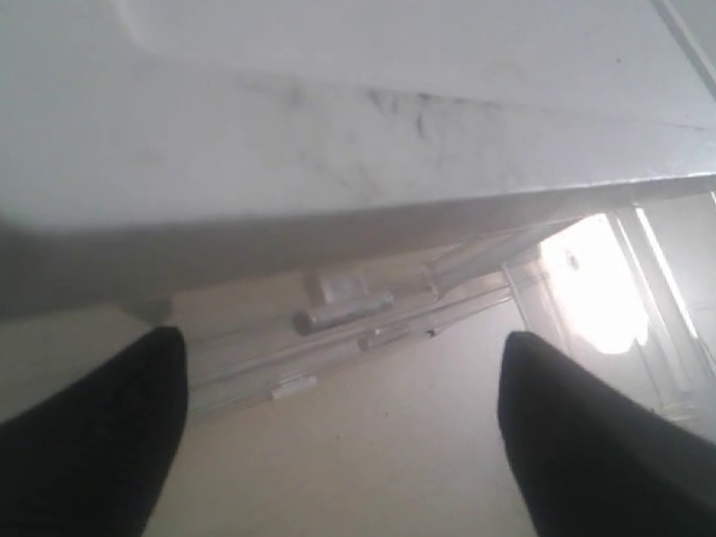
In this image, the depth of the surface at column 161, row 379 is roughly 104 mm.
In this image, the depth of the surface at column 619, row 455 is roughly 78 mm.
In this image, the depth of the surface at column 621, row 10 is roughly 232 mm.
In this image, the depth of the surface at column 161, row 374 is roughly 104 mm.
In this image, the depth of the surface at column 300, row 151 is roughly 58 mm.
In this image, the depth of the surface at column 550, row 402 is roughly 99 mm.
